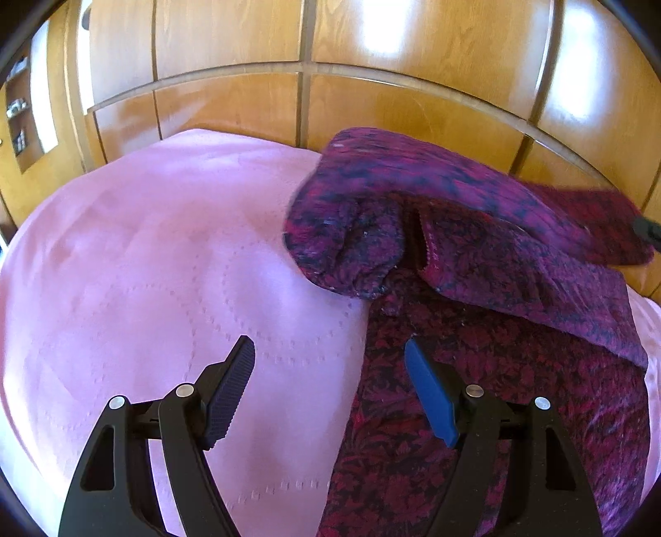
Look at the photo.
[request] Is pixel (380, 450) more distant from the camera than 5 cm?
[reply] Yep
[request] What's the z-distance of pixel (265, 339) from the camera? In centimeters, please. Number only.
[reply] 16.5
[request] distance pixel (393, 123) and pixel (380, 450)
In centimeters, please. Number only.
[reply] 41.4
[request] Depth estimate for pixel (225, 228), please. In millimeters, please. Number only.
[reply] 235
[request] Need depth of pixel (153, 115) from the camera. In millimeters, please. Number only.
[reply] 419
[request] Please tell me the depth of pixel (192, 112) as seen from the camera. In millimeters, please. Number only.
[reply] 404
